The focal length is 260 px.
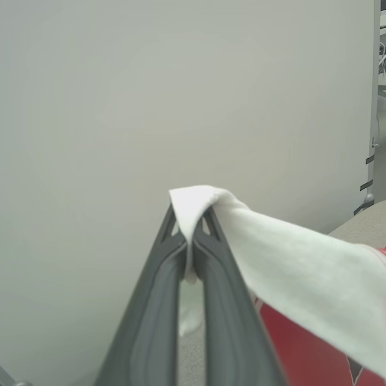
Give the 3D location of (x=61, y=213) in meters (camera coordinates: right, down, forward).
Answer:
(-0.268, 0.042, 0.519)

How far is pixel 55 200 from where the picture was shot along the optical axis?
50.5 cm

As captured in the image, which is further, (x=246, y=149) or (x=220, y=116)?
(x=246, y=149)

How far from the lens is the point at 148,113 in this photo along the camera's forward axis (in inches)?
20.19

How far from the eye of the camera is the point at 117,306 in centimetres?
65.4

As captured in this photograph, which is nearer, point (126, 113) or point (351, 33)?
point (126, 113)

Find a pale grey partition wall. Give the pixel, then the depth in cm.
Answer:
[104,107], 47.9 cm

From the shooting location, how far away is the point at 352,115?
725 millimetres

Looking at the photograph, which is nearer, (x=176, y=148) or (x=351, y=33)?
(x=176, y=148)

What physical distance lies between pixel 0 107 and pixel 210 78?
1.296 ft

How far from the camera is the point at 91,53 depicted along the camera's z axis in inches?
17.30

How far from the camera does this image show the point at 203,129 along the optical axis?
1.872ft

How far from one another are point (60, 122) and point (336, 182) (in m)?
0.752

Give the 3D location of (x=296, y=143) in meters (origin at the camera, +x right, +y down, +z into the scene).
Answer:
(0.264, -0.128, 0.681)

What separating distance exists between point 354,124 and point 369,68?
14.5cm

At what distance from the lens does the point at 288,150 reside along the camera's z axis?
68.2 cm

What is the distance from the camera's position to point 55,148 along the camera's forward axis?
47.1 cm

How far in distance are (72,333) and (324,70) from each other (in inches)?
35.37
